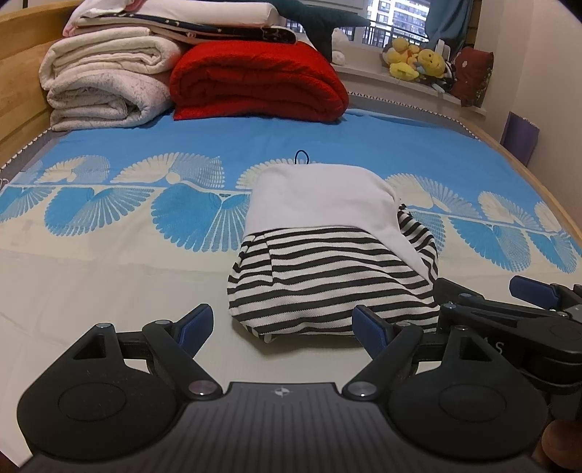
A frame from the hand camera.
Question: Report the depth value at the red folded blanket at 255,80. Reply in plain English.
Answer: Somewhere near 718 millimetres.

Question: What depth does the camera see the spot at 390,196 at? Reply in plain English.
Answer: 407 millimetres, roughly.

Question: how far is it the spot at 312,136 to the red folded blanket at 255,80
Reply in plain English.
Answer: 257 millimetres or so.

